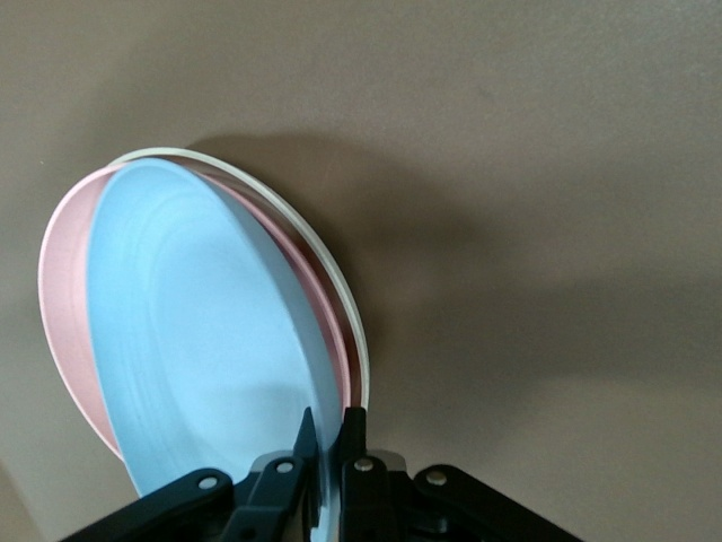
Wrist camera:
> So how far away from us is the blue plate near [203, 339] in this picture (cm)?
It's about 22.0 cm away.
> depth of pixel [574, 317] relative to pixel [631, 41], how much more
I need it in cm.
Something like 2.9 cm.
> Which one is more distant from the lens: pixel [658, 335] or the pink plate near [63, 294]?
It's the pink plate near [63, 294].
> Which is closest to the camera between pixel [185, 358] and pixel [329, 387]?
Pixel [329, 387] is closer to the camera.
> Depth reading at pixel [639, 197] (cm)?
Roughly 13.9 cm.
